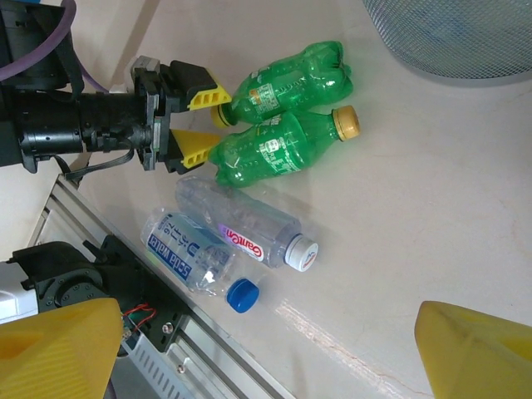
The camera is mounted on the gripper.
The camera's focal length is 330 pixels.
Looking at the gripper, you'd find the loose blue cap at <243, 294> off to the left in this shot.
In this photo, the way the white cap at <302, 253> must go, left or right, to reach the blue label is left.
